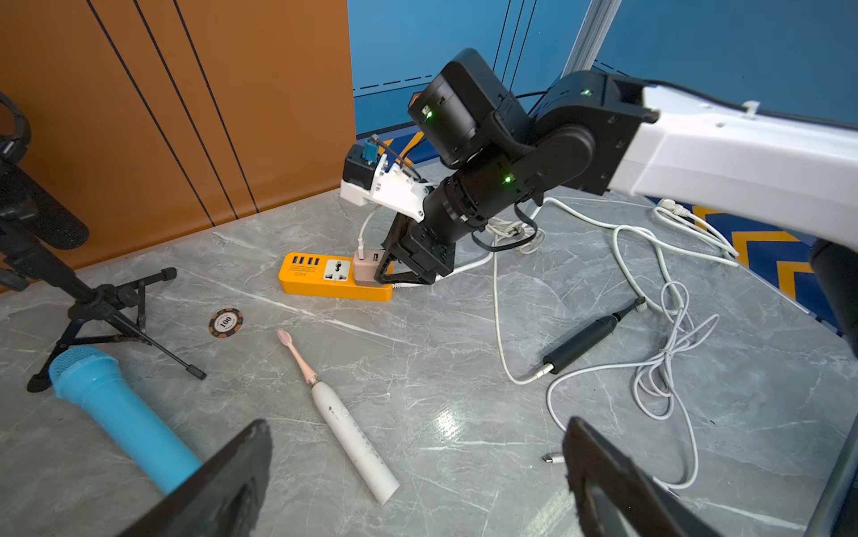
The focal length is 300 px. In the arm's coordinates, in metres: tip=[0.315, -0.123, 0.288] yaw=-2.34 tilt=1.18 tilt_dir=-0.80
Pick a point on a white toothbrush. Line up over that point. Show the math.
White toothbrush: at (373, 470)
Where the gripper would land: (395, 506)
Offset right in the picture ≈ -0.023 m
Offset up in the picture ≈ 0.025 m
Picture right, in the arm's axes = (cos(yaw), sin(yaw)) = (cos(-2.34), sin(-2.34)) = (-0.696, -0.718)
Picture up, in the arm's axes = (-sin(yaw), cos(yaw)) = (0.718, -0.696)
Move = offset right * picture right + offset up * picture up = -0.023 * (-0.696, -0.718) + 0.025 * (0.718, -0.696) = (0.034, -0.001) m
New position = tip + move = (0.315, -0.123) + (0.034, -0.001) = (0.349, -0.124) m
Length of the move = sqrt(0.034^2 + (-0.001)^2) = 0.034 m
Lined up before moving (within 0.02 m)? 0.034 >= 0.02, so no
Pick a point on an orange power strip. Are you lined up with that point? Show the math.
Orange power strip: at (314, 274)
Where the gripper would land: (395, 506)
Offset right in the picture ≈ -0.126 m
Offset up in the picture ≈ 0.238 m
Picture right, in the arm's axes = (cos(yaw), sin(yaw)) = (cos(-2.34), sin(-2.34)) = (-0.696, -0.718)
Picture up, in the arm's axes = (-sin(yaw), cos(yaw)) = (0.718, -0.696)
Move = offset right * picture right + offset up * picture up = -0.126 * (-0.696, -0.718) + 0.238 * (0.718, -0.696) = (0.259, -0.075) m
New position = tip + move = (0.315, -0.123) + (0.259, -0.075) = (0.574, -0.198) m
Length of the move = sqrt(0.259^2 + (-0.075)^2) = 0.270 m
Lined up (within 0.02 m)? 0.270 >= 0.02, so no
